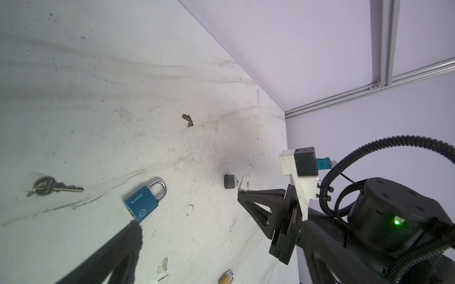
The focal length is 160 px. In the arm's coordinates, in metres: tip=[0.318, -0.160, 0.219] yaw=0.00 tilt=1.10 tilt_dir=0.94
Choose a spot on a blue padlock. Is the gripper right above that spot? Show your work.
Blue padlock: at (141, 203)
Where the gripper would land: (109, 215)
Offset right in the picture ≈ 0.033 m
Offset up in the picture ≈ 0.014 m
Picture right, in the arm's axes = (cos(yaw), sin(yaw)) = (cos(0.00), sin(0.00)) = (1.000, 0.000)
Picture up, in the arm's axes = (-sin(yaw), cos(yaw)) = (0.000, 1.000)
Move = offset right × picture right + offset up × picture up = 0.033 × (1.000, 0.000) + 0.014 × (0.000, 1.000) = (0.033, 0.014) m
Goal = tip + move = (0.318, -0.160) + (0.033, 0.014) = (0.351, -0.146) m
Distance to move = √(0.033² + 0.014²) = 0.036 m
Lined up (within 0.02 m)? 0.036 ≥ 0.02, so no
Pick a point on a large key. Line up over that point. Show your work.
Large key: at (46, 185)
Where the gripper would land: (109, 215)
Offset right in the picture ≈ -0.068 m
Offset up in the picture ≈ 0.033 m
Picture right, in the arm's axes = (cos(yaw), sin(yaw)) = (cos(0.00), sin(0.00)) = (1.000, 0.000)
Picture up, in the arm's axes = (-sin(yaw), cos(yaw)) = (0.000, 1.000)
Move = offset right × picture right + offset up × picture up = -0.068 × (1.000, 0.000) + 0.033 × (0.000, 1.000) = (-0.068, 0.033) m
Goal = tip + move = (0.318, -0.160) + (-0.068, 0.033) = (0.250, -0.127) m
Distance to move = √((-0.068)² + 0.033²) = 0.076 m
Lined up before moving (within 0.02 m)? 0.076 ≥ 0.02, so no
